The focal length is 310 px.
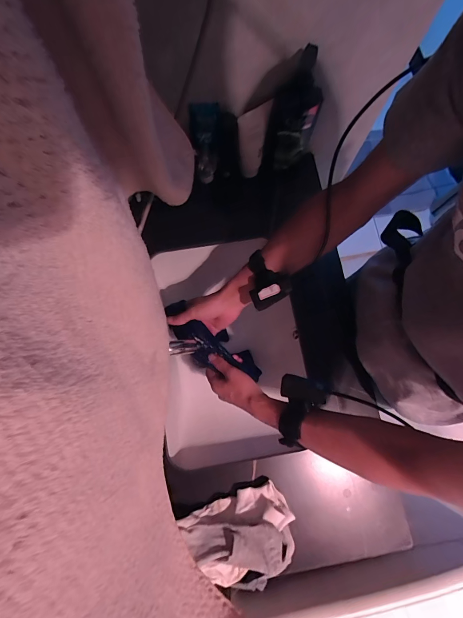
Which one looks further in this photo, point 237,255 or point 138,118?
point 237,255

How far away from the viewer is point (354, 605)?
47.0 cm

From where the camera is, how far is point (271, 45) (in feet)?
1.486

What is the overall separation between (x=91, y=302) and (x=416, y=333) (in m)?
0.355

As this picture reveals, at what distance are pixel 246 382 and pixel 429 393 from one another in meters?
0.275

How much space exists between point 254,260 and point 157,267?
0.271 meters

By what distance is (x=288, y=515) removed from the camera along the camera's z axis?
1.661ft

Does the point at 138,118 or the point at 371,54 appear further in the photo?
the point at 371,54

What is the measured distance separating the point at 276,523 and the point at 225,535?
82 mm

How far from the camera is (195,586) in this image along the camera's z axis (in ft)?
1.074

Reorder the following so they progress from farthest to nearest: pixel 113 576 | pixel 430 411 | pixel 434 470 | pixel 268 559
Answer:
pixel 430 411, pixel 268 559, pixel 434 470, pixel 113 576

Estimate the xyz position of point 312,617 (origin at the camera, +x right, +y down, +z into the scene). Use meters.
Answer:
(0.120, 0.458, 0.460)

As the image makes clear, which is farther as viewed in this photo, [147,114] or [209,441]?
[209,441]

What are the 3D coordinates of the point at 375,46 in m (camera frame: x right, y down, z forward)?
(0.222, -0.405, 0.480)

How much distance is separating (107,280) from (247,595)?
57.3 cm

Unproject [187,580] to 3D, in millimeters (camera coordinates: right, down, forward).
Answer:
(-46, 283, 323)

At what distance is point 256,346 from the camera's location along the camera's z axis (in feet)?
2.404

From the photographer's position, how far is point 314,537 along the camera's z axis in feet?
1.774

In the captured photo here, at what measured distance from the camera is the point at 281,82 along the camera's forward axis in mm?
504

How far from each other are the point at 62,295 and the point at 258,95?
1.710 feet

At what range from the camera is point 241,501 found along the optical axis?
52.0cm

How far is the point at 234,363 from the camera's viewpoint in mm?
589

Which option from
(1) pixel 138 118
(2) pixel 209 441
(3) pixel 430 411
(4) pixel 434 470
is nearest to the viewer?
(1) pixel 138 118
